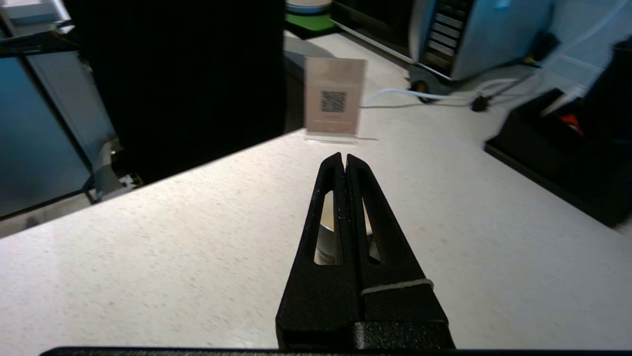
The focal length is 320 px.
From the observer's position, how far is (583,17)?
0.775m

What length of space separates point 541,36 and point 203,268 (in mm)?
984

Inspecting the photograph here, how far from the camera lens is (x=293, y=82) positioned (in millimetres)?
894

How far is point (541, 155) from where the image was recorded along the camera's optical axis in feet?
1.736

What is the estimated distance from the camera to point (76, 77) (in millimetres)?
1380

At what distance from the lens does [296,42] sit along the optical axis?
0.973 meters

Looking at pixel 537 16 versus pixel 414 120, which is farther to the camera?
pixel 537 16

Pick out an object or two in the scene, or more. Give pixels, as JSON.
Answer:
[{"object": "cup", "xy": [327, 240]}, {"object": "white string", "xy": [395, 286]}]

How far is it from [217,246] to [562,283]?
0.464m

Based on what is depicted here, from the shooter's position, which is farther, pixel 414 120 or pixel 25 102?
pixel 25 102

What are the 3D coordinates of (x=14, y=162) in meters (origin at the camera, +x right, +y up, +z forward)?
(-1.326, 0.086, 1.376)

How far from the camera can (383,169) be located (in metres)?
0.562

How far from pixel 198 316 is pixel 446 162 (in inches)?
18.47

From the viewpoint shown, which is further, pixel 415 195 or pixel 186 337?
pixel 415 195

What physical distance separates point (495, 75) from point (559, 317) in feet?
2.096

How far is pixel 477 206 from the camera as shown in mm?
510

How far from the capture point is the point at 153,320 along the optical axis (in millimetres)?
363

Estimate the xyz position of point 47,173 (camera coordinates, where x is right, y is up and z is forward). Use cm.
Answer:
(-127.0, 4.2, 147.8)
